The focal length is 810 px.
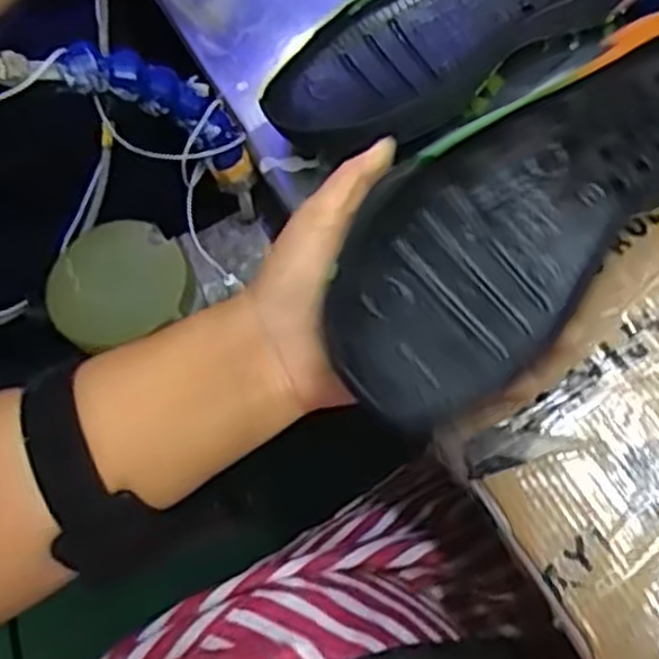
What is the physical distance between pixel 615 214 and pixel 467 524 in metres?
0.213

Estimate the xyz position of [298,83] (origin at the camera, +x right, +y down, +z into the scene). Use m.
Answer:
(-0.019, -0.145, 0.469)

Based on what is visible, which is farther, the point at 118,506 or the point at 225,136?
the point at 225,136

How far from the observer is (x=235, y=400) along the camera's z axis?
347 mm

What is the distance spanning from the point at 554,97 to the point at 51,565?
0.298 m

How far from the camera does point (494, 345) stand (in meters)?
0.341

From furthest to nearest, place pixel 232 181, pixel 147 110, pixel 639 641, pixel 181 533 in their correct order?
1. pixel 232 181
2. pixel 147 110
3. pixel 181 533
4. pixel 639 641

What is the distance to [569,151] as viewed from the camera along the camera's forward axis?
0.379m

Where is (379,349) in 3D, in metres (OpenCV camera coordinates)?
(0.021, 0.007, 0.333)

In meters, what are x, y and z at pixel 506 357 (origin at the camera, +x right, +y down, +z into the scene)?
(0.075, 0.011, 0.341)

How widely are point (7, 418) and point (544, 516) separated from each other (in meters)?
0.222

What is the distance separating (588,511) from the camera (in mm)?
356

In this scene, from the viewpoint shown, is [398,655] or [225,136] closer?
[398,655]

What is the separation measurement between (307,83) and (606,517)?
0.944 feet

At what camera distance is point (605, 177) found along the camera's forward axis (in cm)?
37.4

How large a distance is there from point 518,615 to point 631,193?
26.1cm

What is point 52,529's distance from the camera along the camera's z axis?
33.9 centimetres

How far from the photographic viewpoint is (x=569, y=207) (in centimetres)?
37.0

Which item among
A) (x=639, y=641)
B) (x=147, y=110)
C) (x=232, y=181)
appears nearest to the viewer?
(x=639, y=641)

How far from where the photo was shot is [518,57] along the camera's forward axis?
47.2cm

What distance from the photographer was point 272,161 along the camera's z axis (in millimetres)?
478

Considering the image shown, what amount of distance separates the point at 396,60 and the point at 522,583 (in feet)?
1.041

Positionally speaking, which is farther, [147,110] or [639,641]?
[147,110]
